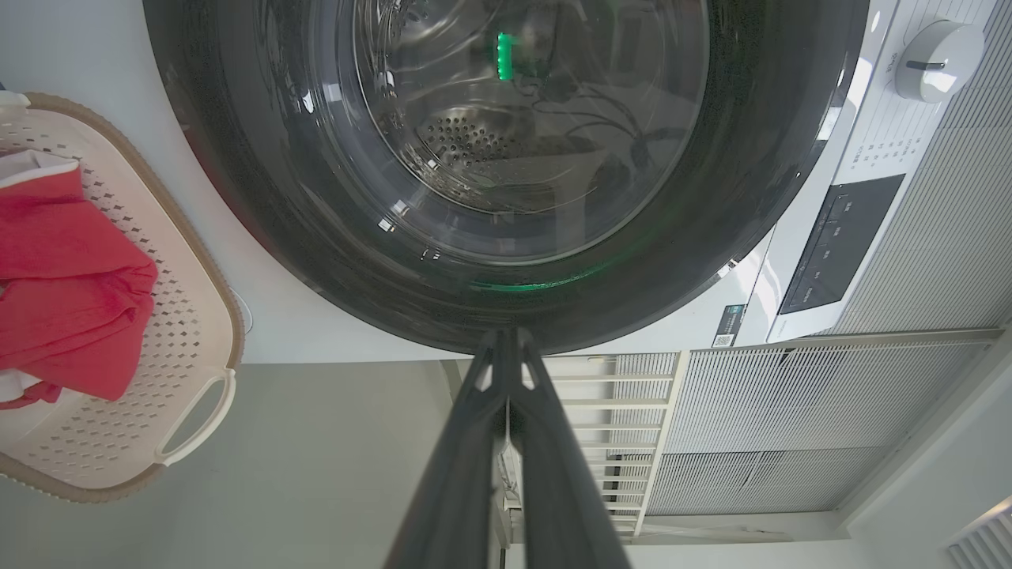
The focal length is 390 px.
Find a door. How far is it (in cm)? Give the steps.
Pixel: (262, 198)
Edge pixels: (209, 177), (806, 177)
Span in the image = 806 - 209 = 597 px
Real span ≈ 48.4 cm
Depth = focal length × real span / span in the image = 390 × 48.4 / 597 = 31.6 cm
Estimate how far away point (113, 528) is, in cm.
41.6
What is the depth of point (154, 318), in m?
0.434
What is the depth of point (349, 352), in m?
0.520
